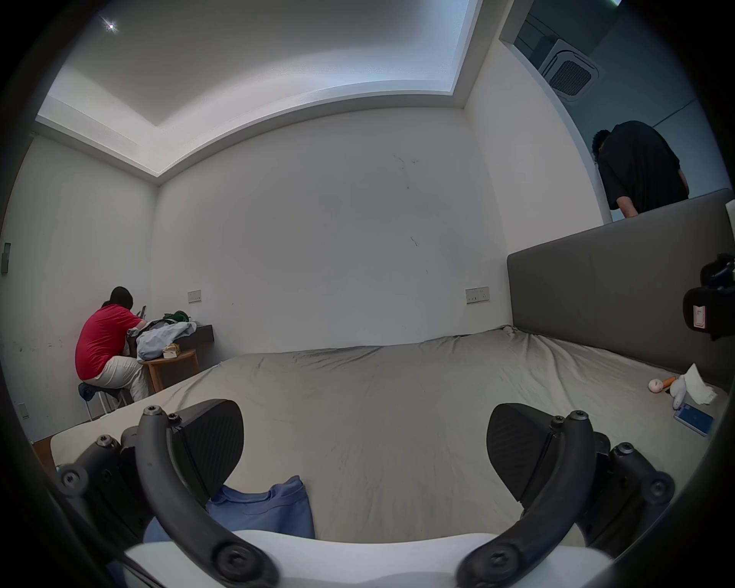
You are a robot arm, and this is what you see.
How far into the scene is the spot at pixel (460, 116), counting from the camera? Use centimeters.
Along the camera's viewing axis, the spot at pixel (460, 116) is 134.7 centimeters out.

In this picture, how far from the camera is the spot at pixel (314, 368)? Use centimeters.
Looking through the camera, the spot at pixel (314, 368) is about 105.4 centimeters away.

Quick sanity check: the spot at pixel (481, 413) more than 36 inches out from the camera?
No.

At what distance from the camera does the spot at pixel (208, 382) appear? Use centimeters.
Along the camera's viewing axis, the spot at pixel (208, 382) is 84.9 centimeters out.

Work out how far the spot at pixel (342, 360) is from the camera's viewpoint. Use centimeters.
The estimated depth of the spot at pixel (342, 360) from the camera is 115.8 centimeters.

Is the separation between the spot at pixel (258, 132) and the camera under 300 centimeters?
Yes.

